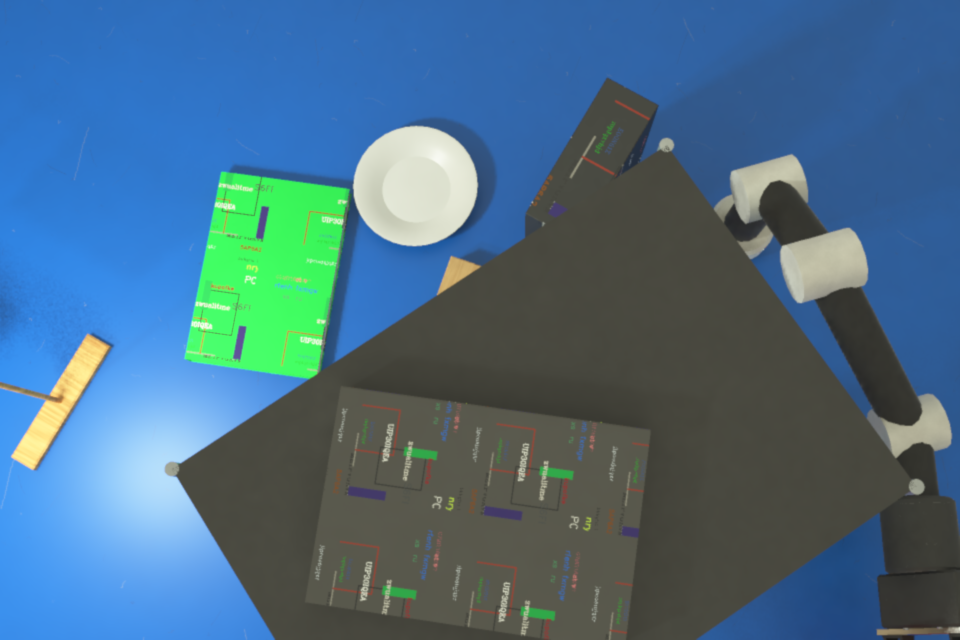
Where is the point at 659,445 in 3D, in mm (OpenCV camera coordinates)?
(117, 82, 745)

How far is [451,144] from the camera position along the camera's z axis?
1.32 metres

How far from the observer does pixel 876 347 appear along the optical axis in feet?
3.47

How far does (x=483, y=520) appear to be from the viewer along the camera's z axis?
71.8 centimetres

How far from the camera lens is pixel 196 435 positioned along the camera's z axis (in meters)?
1.28

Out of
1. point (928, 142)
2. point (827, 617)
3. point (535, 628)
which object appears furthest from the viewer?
point (928, 142)

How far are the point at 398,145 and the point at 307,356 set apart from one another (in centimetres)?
26.7

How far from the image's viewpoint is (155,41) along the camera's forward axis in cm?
136.9

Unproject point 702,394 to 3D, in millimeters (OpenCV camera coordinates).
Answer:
(146, 49, 750)

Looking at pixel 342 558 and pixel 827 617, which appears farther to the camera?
pixel 827 617

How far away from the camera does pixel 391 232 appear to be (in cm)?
130.2

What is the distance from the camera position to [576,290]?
0.77 m

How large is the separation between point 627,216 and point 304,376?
612 mm

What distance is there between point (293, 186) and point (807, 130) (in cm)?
59.8

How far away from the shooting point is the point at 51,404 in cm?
128.3

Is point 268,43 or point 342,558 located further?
point 268,43

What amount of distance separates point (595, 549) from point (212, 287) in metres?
0.71
